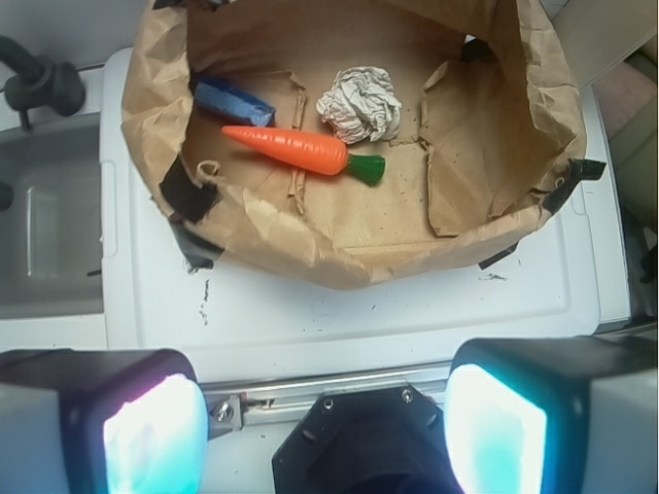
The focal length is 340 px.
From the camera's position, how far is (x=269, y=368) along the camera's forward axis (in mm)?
270

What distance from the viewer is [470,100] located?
0.915 feet

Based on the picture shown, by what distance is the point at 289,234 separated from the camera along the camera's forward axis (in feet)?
0.505

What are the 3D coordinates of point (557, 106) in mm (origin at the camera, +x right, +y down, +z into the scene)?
(138, -82, 180)

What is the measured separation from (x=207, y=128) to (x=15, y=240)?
0.855 feet

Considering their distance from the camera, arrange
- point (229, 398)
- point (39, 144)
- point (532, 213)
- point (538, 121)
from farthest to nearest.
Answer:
point (39, 144)
point (229, 398)
point (538, 121)
point (532, 213)

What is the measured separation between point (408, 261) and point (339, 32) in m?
0.228

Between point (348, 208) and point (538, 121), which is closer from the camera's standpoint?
point (538, 121)

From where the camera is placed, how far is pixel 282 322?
273mm

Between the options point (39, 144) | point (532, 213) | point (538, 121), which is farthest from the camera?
point (39, 144)

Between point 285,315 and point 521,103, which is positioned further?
point 285,315

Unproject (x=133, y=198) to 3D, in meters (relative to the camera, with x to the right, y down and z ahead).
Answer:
(-0.150, -0.045, 0.279)

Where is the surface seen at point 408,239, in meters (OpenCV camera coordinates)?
(0.078, -0.011, 0.279)

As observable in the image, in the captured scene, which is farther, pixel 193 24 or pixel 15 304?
pixel 15 304

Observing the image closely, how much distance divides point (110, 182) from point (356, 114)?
0.211 meters

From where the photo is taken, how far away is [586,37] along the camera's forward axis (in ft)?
0.801

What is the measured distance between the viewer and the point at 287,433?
0.914 feet

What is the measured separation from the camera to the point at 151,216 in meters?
0.278

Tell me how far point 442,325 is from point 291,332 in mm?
122

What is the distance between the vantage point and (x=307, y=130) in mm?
283

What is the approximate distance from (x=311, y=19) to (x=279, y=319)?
0.240 m

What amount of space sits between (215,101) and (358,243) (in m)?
0.159

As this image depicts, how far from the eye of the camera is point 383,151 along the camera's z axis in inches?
11.24
